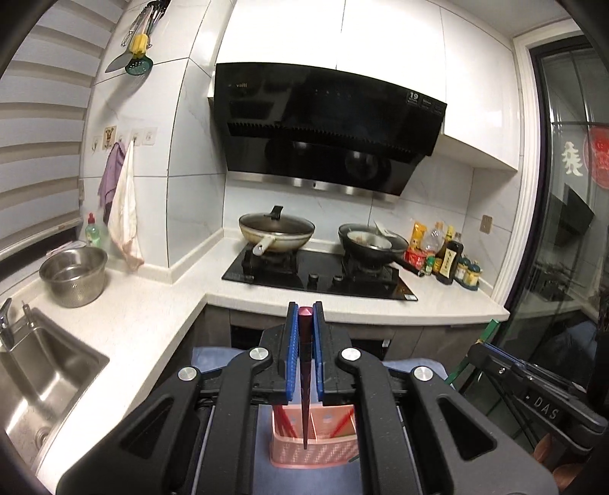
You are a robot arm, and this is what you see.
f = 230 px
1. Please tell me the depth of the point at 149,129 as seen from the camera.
approx. 55.0 centimeters
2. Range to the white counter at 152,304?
approx. 57.2 centimeters
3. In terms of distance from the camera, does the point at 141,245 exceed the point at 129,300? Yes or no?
yes
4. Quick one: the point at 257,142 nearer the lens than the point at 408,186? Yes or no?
yes
